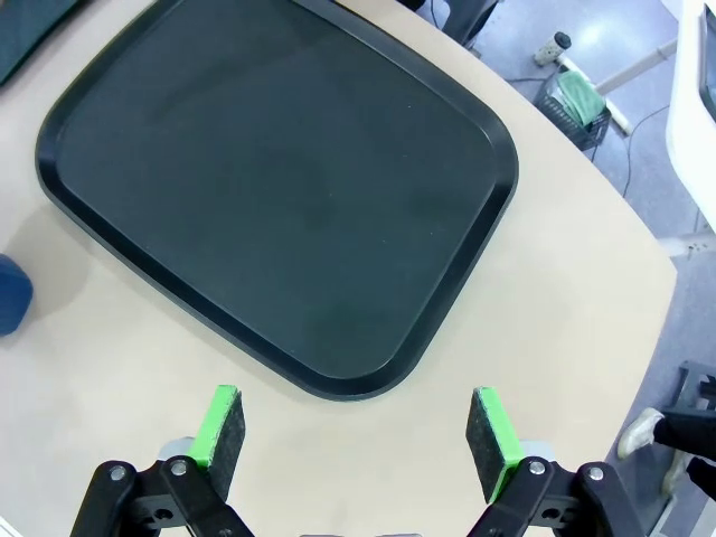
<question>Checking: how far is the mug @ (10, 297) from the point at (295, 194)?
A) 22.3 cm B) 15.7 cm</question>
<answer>A) 22.3 cm</answer>
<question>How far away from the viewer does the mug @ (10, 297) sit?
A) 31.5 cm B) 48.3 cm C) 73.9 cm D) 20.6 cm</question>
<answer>D) 20.6 cm</answer>
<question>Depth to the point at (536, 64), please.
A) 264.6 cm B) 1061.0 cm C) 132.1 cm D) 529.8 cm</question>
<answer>C) 132.1 cm</answer>
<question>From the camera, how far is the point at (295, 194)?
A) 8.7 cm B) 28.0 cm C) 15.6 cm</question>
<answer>B) 28.0 cm</answer>
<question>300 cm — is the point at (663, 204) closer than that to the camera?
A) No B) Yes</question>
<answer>B) Yes</answer>
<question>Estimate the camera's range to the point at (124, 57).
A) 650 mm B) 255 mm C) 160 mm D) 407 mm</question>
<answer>B) 255 mm</answer>
